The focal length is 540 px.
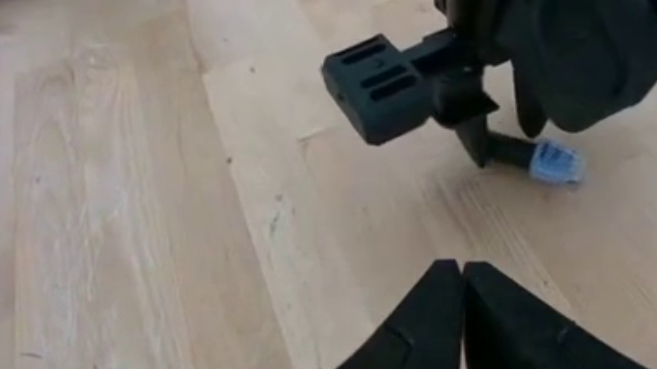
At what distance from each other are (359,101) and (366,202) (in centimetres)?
10.6

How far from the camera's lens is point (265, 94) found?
1.303ft

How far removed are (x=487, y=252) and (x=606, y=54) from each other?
0.128m

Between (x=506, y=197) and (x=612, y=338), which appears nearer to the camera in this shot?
(x=612, y=338)

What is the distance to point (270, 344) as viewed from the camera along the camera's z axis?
0.945ft

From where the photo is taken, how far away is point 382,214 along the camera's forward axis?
317 millimetres

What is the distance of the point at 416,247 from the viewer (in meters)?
0.299

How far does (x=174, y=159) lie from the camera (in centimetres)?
38.0

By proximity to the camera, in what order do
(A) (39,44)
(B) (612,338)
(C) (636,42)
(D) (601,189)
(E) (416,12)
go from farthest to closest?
(A) (39,44)
(E) (416,12)
(D) (601,189)
(B) (612,338)
(C) (636,42)

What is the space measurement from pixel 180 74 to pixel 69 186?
11.3 cm

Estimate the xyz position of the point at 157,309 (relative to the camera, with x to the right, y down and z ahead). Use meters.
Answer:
(-0.093, 0.070, 0.316)

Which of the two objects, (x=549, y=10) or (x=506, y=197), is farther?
(x=506, y=197)

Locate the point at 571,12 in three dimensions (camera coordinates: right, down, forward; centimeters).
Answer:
(9.6, -6.8, 20.1)

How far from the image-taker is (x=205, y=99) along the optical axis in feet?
1.340

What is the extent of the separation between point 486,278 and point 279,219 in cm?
24.6

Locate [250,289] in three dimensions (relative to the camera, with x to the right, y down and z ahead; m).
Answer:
(-0.042, 0.059, 0.310)

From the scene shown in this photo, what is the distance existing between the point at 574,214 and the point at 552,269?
37 mm

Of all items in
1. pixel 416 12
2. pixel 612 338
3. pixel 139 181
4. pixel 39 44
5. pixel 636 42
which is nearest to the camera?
pixel 636 42

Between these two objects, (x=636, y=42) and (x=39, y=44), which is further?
(x=39, y=44)

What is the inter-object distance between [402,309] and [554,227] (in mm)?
236

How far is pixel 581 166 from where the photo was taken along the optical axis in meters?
0.301

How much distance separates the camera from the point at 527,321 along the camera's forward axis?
0.073m

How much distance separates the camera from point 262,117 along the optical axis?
1.261ft
